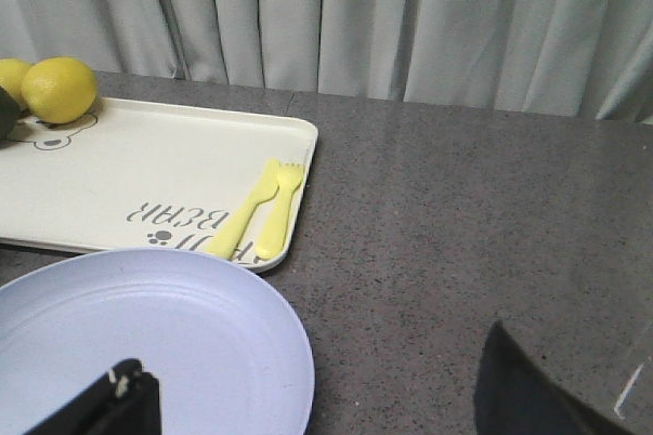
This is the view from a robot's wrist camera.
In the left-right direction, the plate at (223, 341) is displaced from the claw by 57mm left.
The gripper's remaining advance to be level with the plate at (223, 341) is 211mm.
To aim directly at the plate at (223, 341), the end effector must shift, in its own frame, down.
